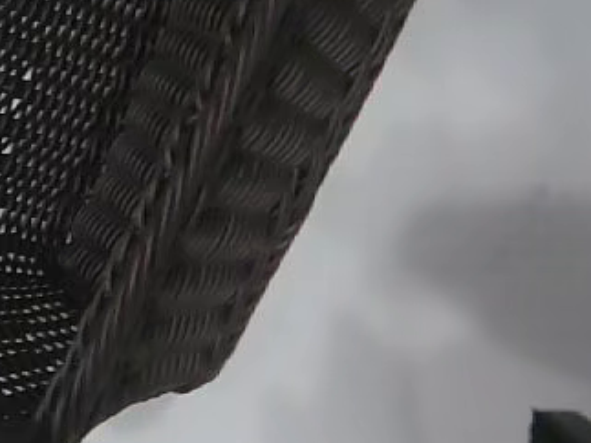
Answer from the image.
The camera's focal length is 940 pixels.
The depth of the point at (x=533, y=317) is 0.311m.
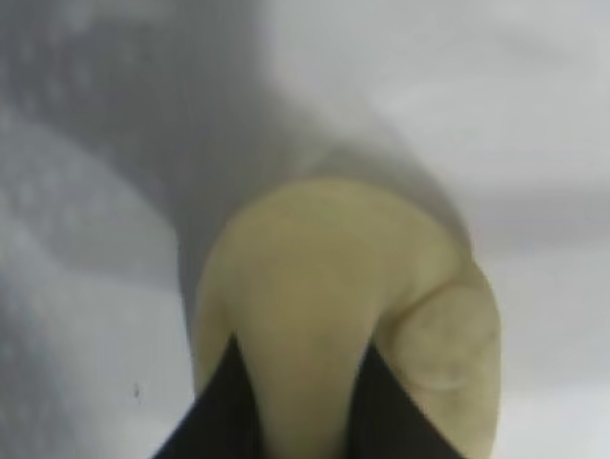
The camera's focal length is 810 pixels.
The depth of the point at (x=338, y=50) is 0.150m.
